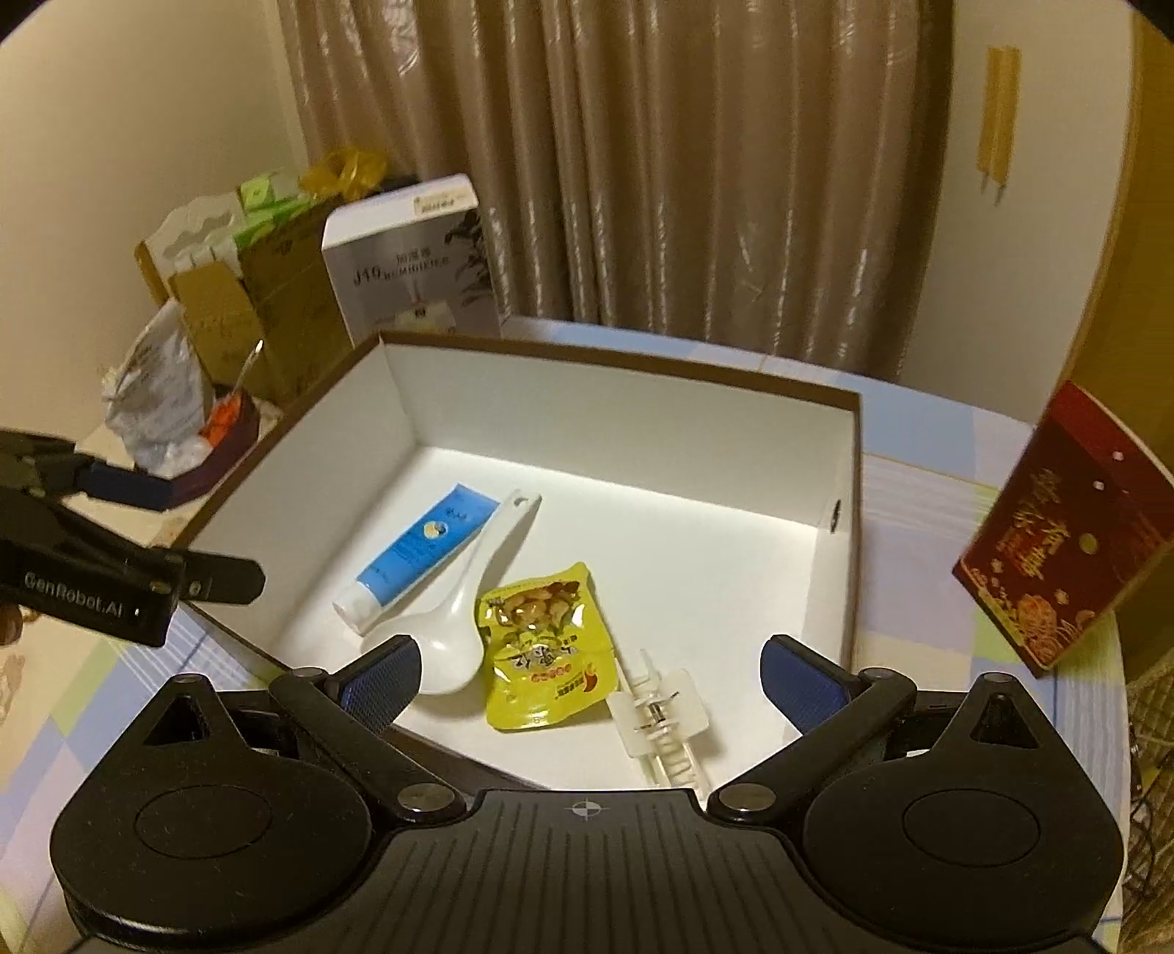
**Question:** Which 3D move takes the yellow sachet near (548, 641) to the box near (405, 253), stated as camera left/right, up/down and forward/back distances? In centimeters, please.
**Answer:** 12.6 to the left, 28.2 up, 8.9 forward

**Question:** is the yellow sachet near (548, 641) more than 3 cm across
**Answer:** Yep.

